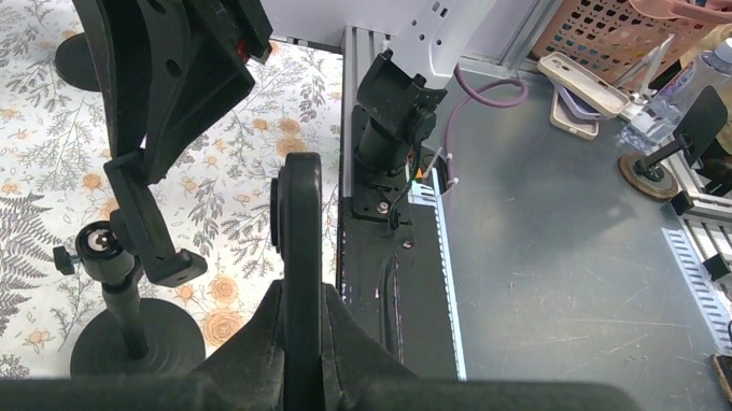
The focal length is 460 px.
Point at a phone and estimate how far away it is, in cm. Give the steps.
Pixel: (581, 128)
Edge pixels: (552, 106), (594, 136)
Apparent size = √((594 - 552)² + (136 - 106)²) = 52 px
True size ≈ 8.1 cm
Distance from the camera = focal length × true size / apparent size = 460 × 8.1 / 52 = 71.7 cm
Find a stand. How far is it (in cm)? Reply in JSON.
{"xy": [141, 339], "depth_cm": 36.4}
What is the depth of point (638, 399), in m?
0.487
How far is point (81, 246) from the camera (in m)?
0.250
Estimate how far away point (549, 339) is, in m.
0.508
